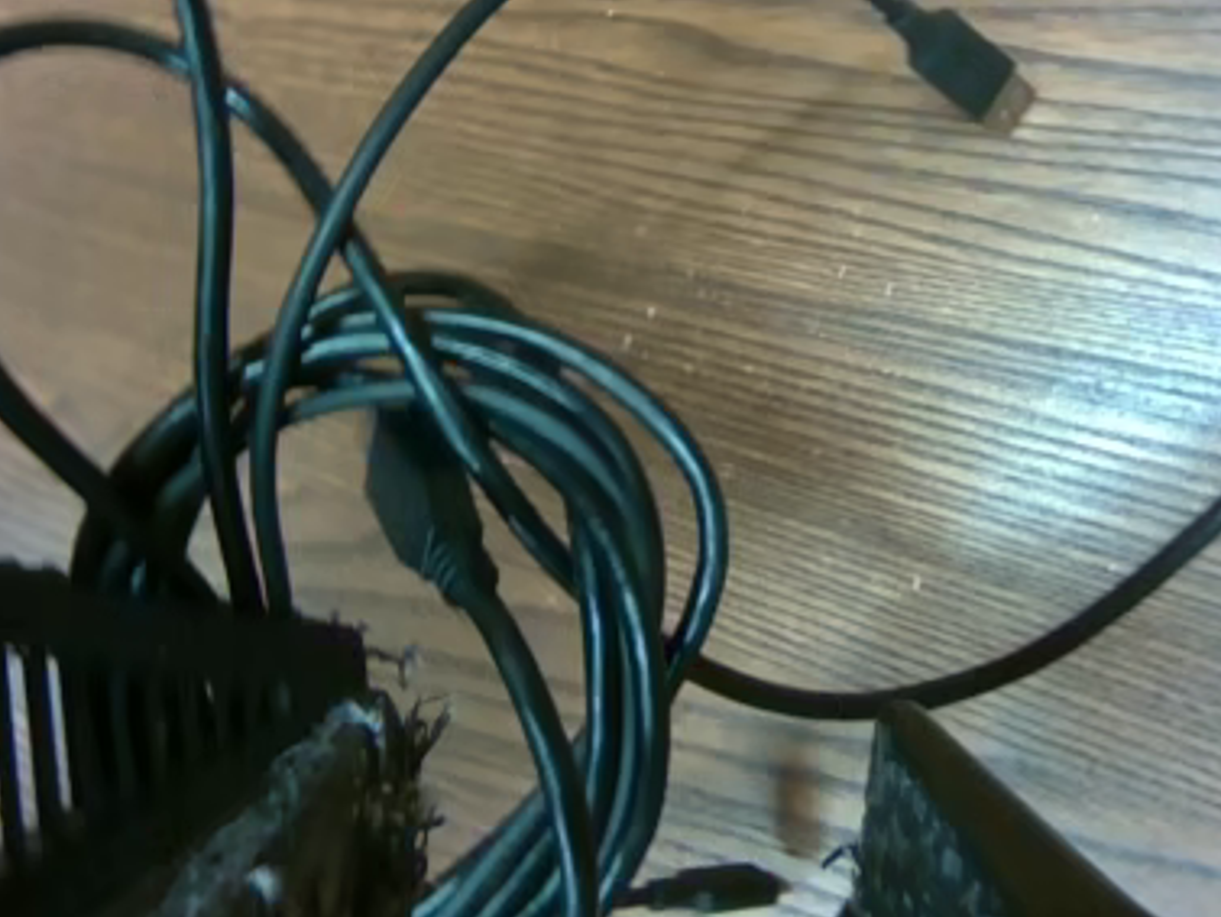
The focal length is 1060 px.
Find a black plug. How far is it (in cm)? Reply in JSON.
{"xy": [963, 63], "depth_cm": 24.9}
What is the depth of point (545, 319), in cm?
30.0
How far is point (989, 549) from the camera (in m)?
0.238
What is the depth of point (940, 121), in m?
0.253
